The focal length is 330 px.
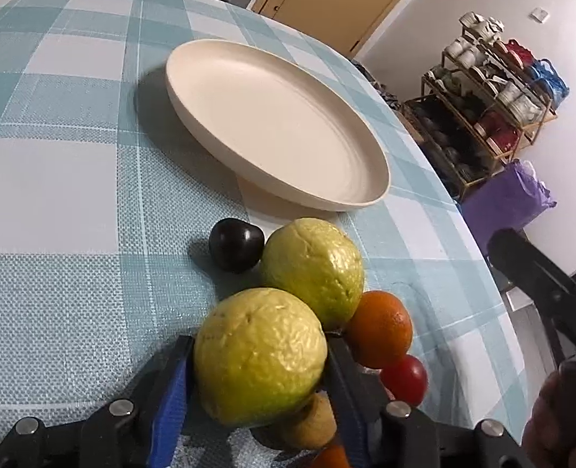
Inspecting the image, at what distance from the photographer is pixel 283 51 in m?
0.400

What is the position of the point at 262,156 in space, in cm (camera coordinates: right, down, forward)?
(-1.7, -5.1, 21.4)

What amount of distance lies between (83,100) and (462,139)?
6.040ft

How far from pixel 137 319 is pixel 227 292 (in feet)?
0.144

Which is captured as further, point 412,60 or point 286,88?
point 412,60

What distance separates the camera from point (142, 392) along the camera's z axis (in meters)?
0.080

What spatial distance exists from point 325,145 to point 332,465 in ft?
0.779

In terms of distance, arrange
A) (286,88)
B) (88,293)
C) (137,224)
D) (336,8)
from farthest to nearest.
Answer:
(336,8) → (286,88) → (137,224) → (88,293)

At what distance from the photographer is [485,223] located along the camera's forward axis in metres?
1.375

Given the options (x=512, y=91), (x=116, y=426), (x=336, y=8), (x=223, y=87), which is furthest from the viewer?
(x=336, y=8)

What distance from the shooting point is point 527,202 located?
1181 mm

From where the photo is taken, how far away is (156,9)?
0.298m

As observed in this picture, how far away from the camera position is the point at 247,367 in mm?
89

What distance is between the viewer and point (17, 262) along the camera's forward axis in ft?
0.317

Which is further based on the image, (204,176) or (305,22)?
(305,22)

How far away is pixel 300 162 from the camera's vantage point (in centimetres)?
23.7

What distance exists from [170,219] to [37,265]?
0.220 ft

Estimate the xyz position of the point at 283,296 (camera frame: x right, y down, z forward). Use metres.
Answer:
(-0.001, 0.021, 0.109)

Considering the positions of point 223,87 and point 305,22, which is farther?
point 305,22

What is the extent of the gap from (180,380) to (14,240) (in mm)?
92

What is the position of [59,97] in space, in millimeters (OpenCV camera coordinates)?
(-137, -88, 153)

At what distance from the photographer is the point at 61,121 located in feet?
0.475

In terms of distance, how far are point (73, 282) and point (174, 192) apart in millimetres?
72
